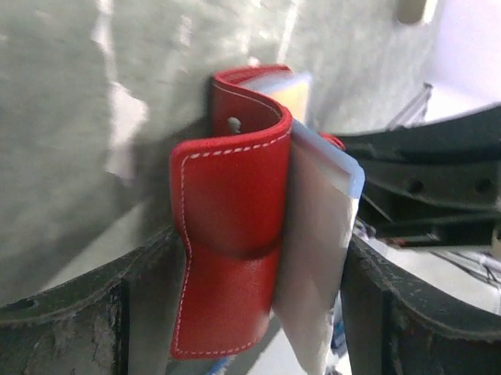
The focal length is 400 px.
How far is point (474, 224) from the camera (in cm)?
21.2
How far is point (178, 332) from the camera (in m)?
0.15
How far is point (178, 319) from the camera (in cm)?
14.2
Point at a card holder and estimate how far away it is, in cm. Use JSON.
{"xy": [227, 166], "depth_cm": 12.5}
